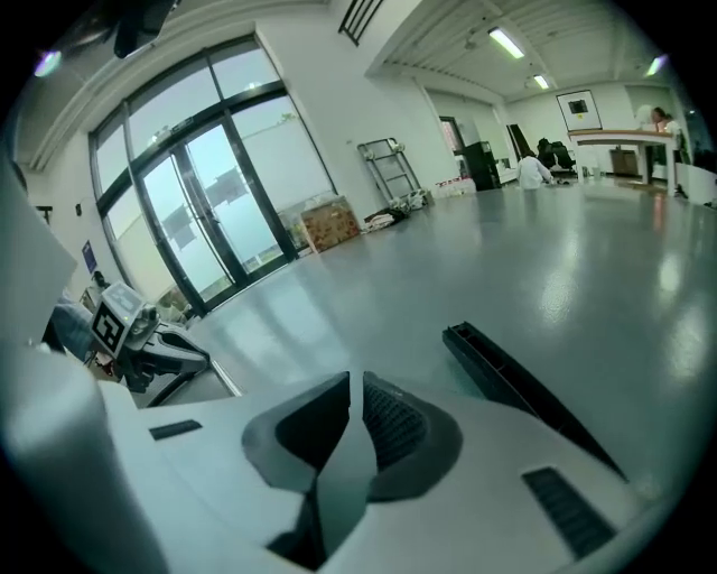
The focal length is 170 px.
depth at the spot at (381, 147): 2.0 m.
depth of the spot at (353, 276): 0.7 m.
the cart at (385, 169) camera depth: 2.0 m.
the spot at (412, 160)/the spot at (425, 298) farther from lens: The spot at (412, 160).
nearest to cam (the spot at (249, 289)|the spot at (255, 295)): The spot at (255, 295).
the spot at (491, 207) depth from viewpoint: 0.8 m.
